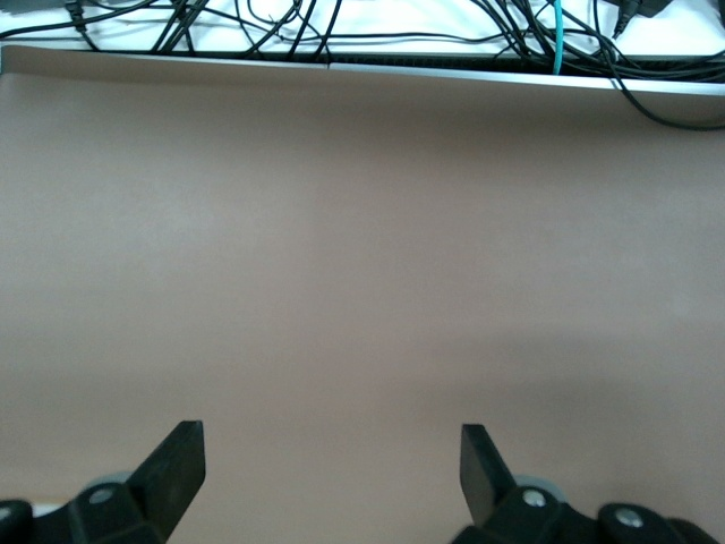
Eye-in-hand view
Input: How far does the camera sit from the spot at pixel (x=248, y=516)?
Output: 0.549m
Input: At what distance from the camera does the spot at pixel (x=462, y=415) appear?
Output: 0.552m
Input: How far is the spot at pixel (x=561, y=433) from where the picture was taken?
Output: 0.555m
